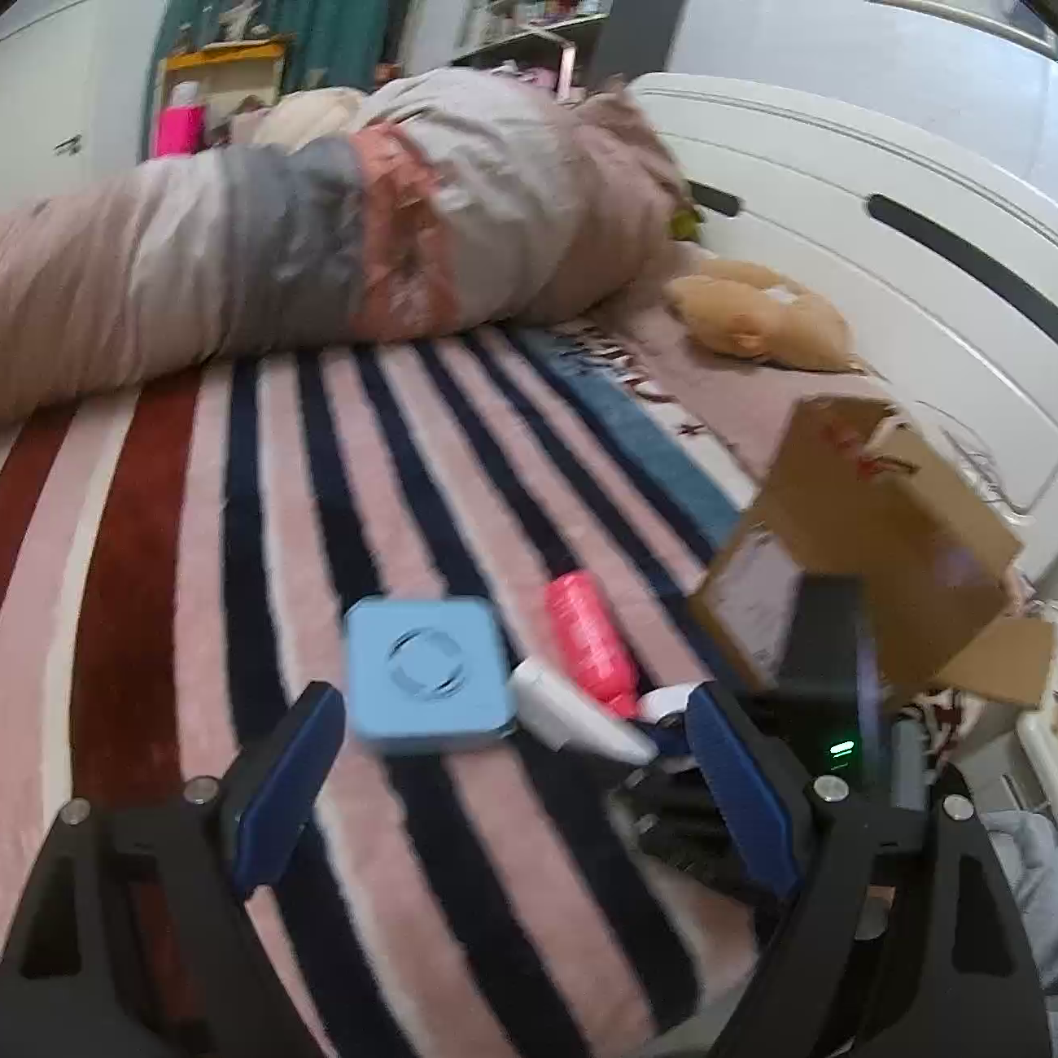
If I flick the plush toy sideways toward whichever left-or-right border of the image is closest, does it go left or right?
Options: right | left
Answer:
right
Using column numbers that increase to the right, is the column of the plush toy the bigger number compared with the pink bottle at (588, 646)?
Options: no | yes
Answer:
yes
Say someone nudges the cardboard box at (877, 554) straight toward the middle of the picture. Would it slide left or right?
Options: left | right
Answer:
left
Which side of the photo, bottom or top, should a crop start from so that the plush toy disappears before the pink bottle at (588, 646)?
Options: top | bottom
Answer:
top
